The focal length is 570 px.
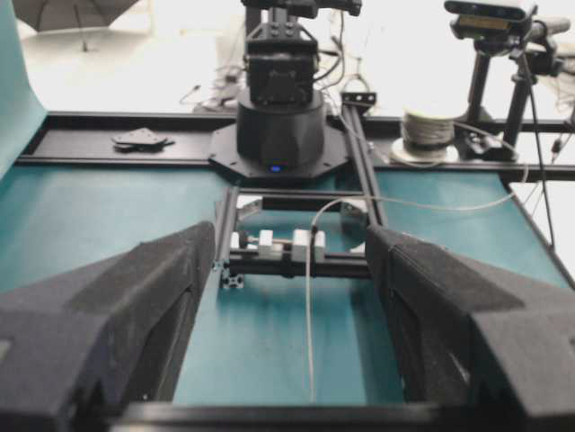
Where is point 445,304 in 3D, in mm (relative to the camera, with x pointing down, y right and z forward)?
(16, 30, 101)

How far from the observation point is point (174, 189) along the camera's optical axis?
0.766m

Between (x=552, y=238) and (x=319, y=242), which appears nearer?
(x=319, y=242)

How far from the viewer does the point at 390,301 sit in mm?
145

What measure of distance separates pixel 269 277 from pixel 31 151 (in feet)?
1.590

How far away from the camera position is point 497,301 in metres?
0.097

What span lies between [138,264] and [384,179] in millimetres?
700

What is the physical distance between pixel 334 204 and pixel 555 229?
10.73 inches

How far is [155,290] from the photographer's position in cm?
12.4

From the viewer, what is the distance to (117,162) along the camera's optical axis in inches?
32.36

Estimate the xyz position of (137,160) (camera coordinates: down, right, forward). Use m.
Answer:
(-0.075, -0.204, 0.828)

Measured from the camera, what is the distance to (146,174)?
31.56 inches

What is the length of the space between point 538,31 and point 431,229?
1.111 feet

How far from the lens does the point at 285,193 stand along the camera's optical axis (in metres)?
0.715

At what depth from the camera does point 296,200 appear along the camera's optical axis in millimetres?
703

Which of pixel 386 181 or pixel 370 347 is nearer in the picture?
pixel 370 347

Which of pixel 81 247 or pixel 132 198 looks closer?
pixel 81 247
